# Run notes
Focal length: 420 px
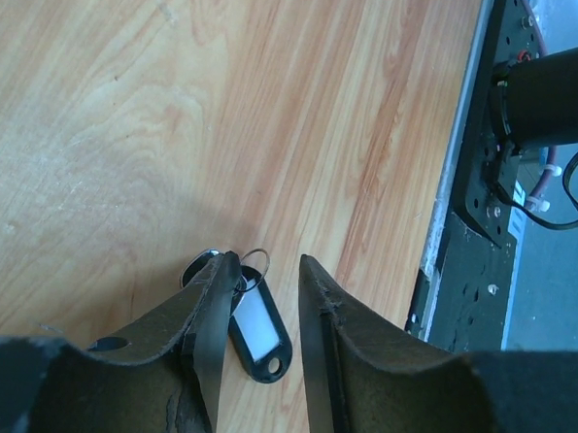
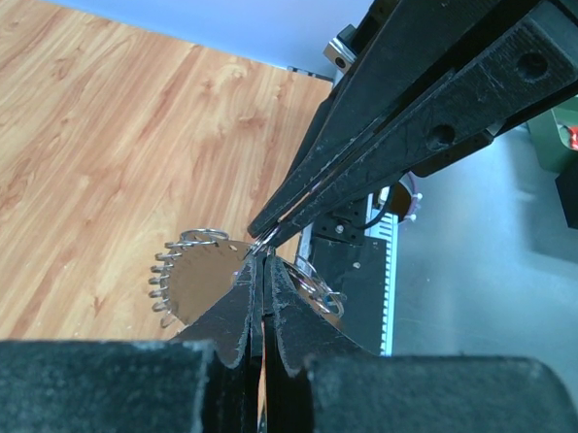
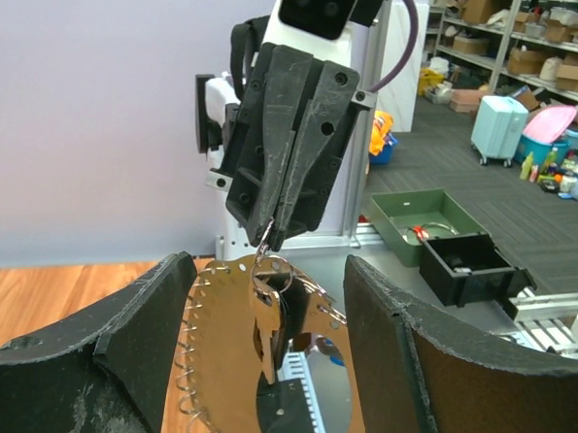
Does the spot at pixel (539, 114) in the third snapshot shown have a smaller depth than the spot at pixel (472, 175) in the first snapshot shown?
no

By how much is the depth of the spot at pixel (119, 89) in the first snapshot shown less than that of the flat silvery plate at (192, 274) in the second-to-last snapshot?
2.7 inches

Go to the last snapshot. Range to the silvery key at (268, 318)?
approximately 7.1 inches

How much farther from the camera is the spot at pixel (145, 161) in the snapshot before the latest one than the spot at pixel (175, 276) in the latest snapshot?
17.7 inches

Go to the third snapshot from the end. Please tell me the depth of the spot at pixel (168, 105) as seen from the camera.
approximately 5.6 inches

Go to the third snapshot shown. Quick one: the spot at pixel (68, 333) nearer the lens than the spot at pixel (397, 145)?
yes

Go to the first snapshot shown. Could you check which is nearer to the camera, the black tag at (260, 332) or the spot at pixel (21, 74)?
the spot at pixel (21, 74)

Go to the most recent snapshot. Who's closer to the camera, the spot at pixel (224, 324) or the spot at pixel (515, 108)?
the spot at pixel (224, 324)

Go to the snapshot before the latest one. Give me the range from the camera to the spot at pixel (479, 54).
approximately 4.8 inches

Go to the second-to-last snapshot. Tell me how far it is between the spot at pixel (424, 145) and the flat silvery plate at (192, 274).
approximately 4.7 inches

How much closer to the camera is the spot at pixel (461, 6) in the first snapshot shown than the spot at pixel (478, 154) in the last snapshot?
135.9 inches

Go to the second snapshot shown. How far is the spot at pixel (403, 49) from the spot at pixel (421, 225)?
approximately 20.0 inches

